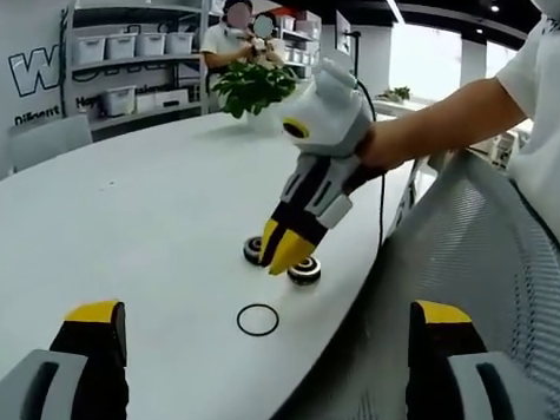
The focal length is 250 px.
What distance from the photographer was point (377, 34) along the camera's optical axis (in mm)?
4450

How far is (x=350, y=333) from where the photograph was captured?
0.251 metres

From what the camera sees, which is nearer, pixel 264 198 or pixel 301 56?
pixel 264 198

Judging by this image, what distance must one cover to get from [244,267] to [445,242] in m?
0.253

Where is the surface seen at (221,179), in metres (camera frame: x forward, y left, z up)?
(0.567, 0.137, 0.069)

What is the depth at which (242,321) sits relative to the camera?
9.83 inches

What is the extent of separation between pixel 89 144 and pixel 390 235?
1325 mm

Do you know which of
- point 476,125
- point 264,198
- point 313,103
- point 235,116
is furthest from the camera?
point 235,116

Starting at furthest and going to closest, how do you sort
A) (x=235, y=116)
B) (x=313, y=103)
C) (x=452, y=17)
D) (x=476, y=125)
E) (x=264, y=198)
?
(x=452, y=17) → (x=235, y=116) → (x=264, y=198) → (x=476, y=125) → (x=313, y=103)

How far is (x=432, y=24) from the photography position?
3.542 metres

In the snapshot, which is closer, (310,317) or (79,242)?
(310,317)

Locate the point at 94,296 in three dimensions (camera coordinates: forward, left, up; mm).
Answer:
(247, 240, -119)

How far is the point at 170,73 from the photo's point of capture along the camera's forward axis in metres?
2.607

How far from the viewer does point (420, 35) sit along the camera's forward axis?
3907mm

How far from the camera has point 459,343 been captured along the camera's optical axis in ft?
0.212

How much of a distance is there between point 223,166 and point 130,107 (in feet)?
6.969

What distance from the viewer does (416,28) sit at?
386.8cm

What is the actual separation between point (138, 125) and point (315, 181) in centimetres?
290.4

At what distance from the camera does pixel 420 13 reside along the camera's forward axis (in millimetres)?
3497

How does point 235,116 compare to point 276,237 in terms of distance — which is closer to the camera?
point 276,237

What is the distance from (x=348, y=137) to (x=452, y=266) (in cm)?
16.6

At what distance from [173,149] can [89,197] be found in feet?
1.246

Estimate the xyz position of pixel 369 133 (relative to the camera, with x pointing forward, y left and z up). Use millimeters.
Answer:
(230, -90, 75)
